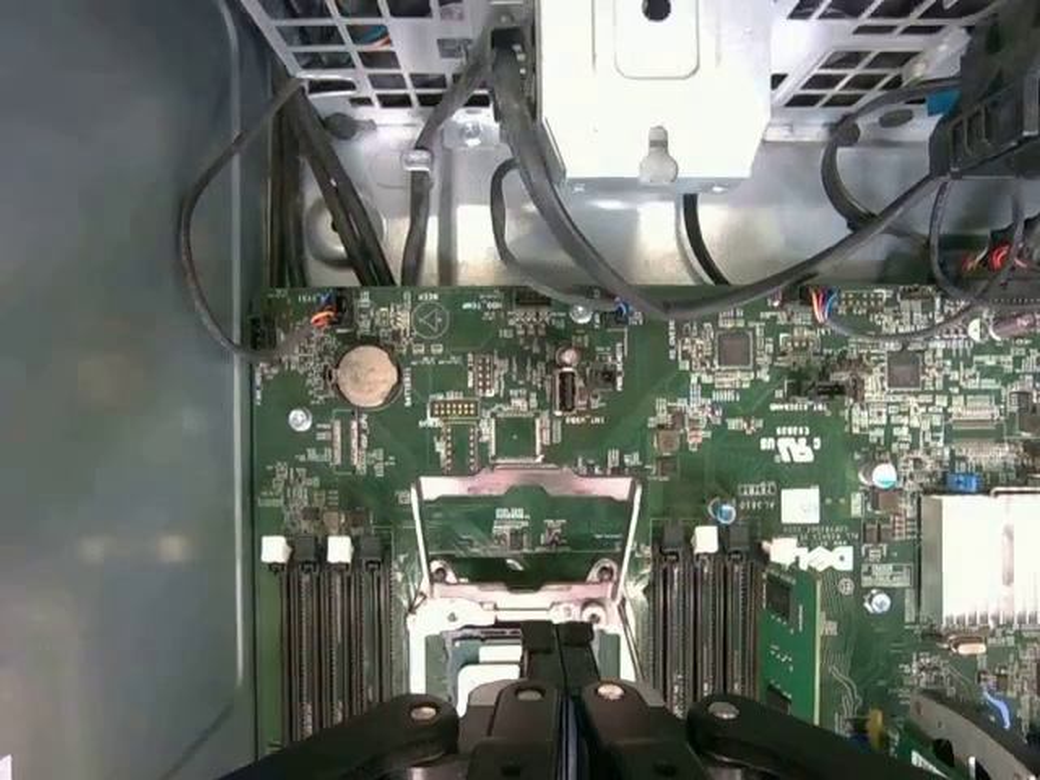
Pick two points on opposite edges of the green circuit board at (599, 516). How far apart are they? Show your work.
Physical size ≈ 22.5 cm
Edges: (256, 518), (919, 515)
Apparent size = √((919 − 256)² + (518 − 515)²) = 663 px
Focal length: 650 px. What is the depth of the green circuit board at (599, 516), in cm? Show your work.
Distance = focal length × physical size ÷ apparent size = 650 × 22.5 ÷ 663 = 22.1 cm
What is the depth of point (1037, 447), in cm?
21.7
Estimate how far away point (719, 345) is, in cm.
21.7
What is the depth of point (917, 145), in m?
0.23
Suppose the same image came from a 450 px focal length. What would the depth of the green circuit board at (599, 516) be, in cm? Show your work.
Distance = focal length × physical size ÷ apparent size = 450 × 22.5 ÷ 663 = 15.3 cm
